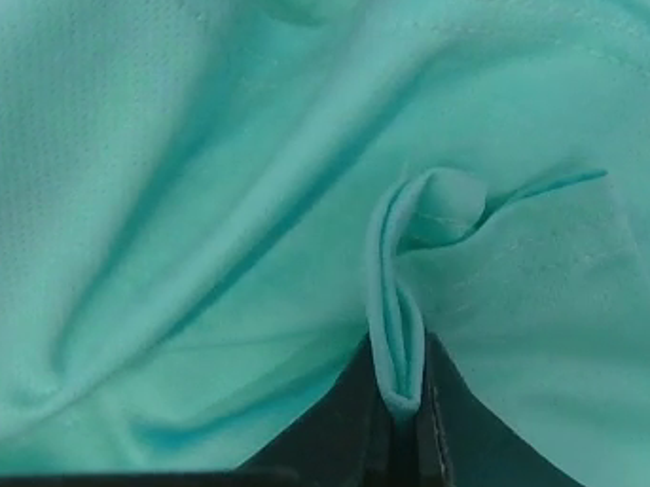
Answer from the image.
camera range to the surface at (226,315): 15.4 cm
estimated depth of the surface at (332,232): 14.9 cm
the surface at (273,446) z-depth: 8.9 cm
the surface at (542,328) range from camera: 14.6 cm
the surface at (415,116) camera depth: 14.4 cm
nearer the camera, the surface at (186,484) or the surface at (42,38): the surface at (186,484)
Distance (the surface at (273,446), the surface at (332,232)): 6.6 cm
